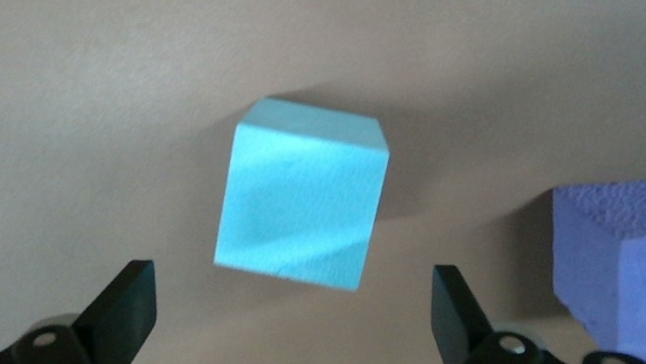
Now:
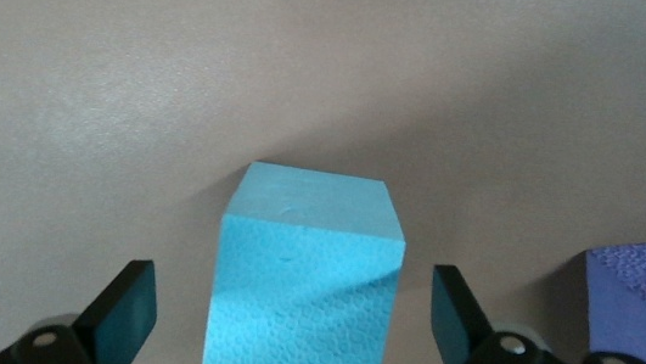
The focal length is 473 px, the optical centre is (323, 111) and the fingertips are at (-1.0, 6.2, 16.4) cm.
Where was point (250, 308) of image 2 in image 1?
[257, 206]
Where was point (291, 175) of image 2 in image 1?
[296, 108]
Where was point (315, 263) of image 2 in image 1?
[313, 169]
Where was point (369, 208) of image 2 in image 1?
[361, 132]
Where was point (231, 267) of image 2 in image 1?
[242, 169]
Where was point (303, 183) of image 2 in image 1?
[306, 113]
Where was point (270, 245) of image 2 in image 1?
[275, 152]
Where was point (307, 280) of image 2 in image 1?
[306, 182]
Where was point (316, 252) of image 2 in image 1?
[313, 159]
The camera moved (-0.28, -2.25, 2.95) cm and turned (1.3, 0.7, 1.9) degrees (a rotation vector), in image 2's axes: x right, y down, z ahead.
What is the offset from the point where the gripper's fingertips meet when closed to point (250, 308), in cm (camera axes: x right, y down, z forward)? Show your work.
Same point in image 1: (257, 206)
Lens distortion: small
Without the rotation = (257, 206) rotated by (-1.3, -0.7, -1.9) degrees = (254, 220)
Shift in y = 220 - 308 = -88 px
Pixels from centre = 220 - 111 = 109 px
Depth = (focal length · move down - pixels from centre · move ahead) / shift = (473 · (-2.25) - 109 · 2.95) / (-88) = (-1064.25 - 321.55) / (-88) = -1385.8 / (-88) = 15.7 cm
Right of the camera = (x - centre x) · depth / focal length = (250 - 323) · 15.7 / 473 = -2.4 cm
Down from the camera = (y - centre y) · depth / focal length = (308 - 111) · 15.7 / 473 = 6.5 cm
From the fingertips = (right, down, depth) - fingertips = (-2.4, 6.5, 15.7) - (-1.0, 6.2, 16.4) = (-1.4, 0.3, -0.7) cm
If I closed now, would that point be between the fingertips? yes
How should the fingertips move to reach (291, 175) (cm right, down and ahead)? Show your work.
Same point in image 1: (296, 108)
Lens distortion: small
Without the rotation = (296, 108) rotated by (-1.3, -0.7, -1.9) degrees = (290, 120)
Shift in y = 120 - 175 = -55 px
Pixels from centre = 120 - 111 = 9 px
Depth = (focal length · move down - pixels from centre · move ahead) / shift = (473 · (-2.25) - 9 · 2.95) / (-55) = (-1064.25 - 26.55) / (-55) = -1090.8 / (-55) = 19.8 cm
Right of the camera = (x - centre x) · depth / focal length = (291 - 323) · 19.8 / 473 = -1.3 cm
Down from the camera = (y - centre y) · depth / focal length = (175 - 111) · 19.8 / 473 = 2.7 cm
From the fingertips = (right, down, depth) - fingertips = (-1.3, 2.7, 19.8) - (-1.0, 6.2, 16.4) = (-0.3, -3.5, 3.4) cm
If I closed now, would that point be between the fingertips? no
